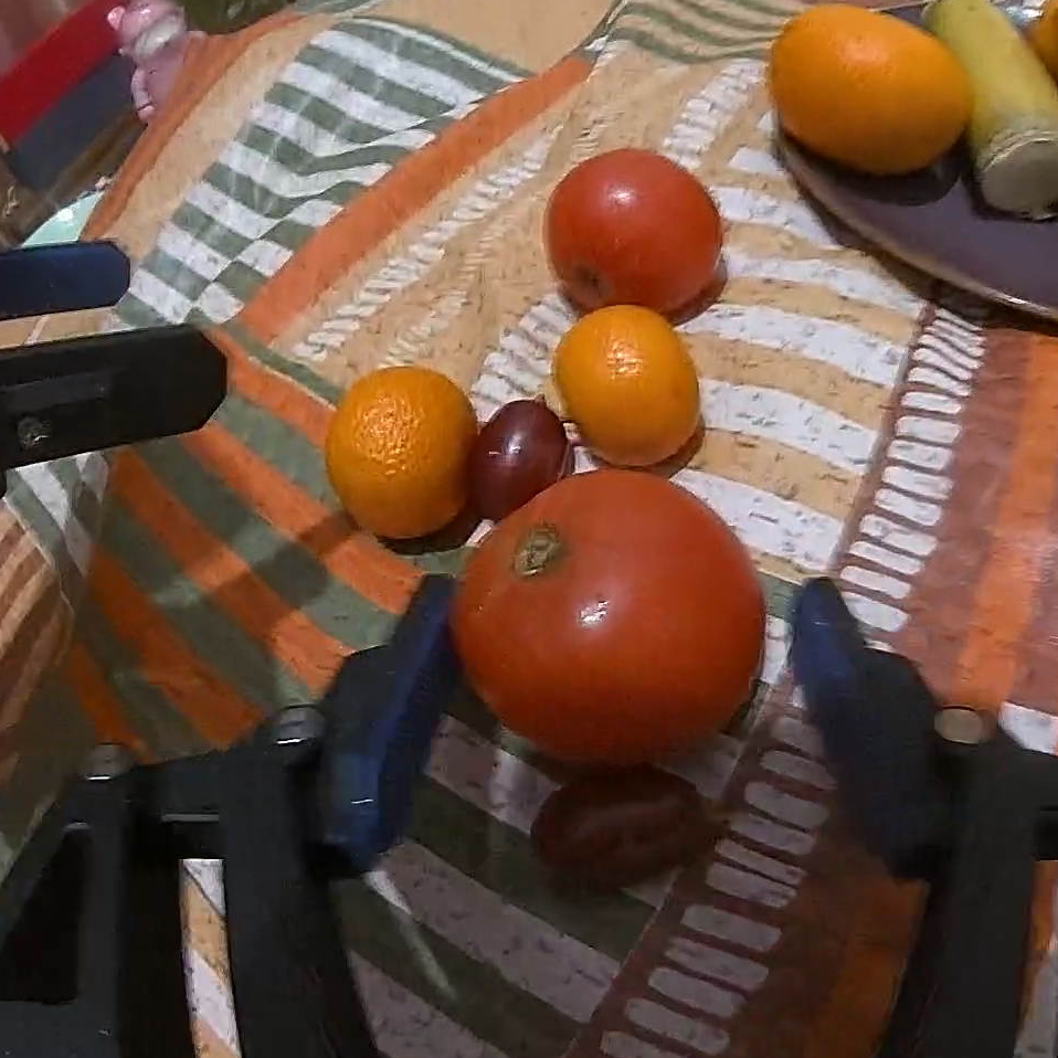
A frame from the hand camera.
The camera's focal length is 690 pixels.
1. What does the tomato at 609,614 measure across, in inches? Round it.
2in.
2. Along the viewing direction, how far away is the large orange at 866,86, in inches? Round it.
6in.
